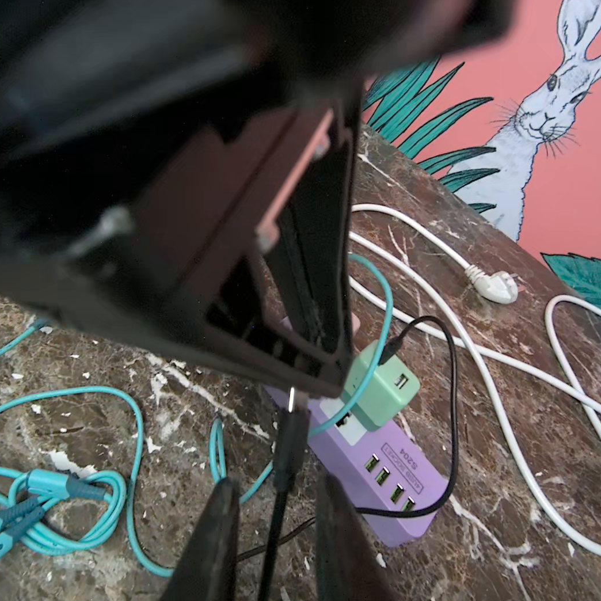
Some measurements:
The gripper must shift which way to line up with the green adapter at column 395, row 385, left or right?

Right

Give me the side offset to the purple power strip at column 384, row 450, measured from the fingertips. [centimeters]

7.3cm right

Along the approach direction, how far is the purple power strip at column 384, row 450 past the fingertips in centimeters?

~12.2cm

20cm forward along the gripper axis — would that still leave it short of the green adapter at column 395, row 385?

No

